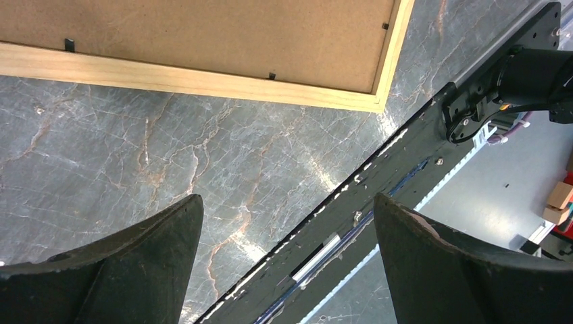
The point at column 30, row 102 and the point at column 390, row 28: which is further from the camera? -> I think the point at column 390, row 28.
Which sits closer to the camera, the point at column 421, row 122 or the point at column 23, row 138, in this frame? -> the point at column 23, row 138
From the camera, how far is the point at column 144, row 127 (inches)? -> Estimated at 7.7 inches.
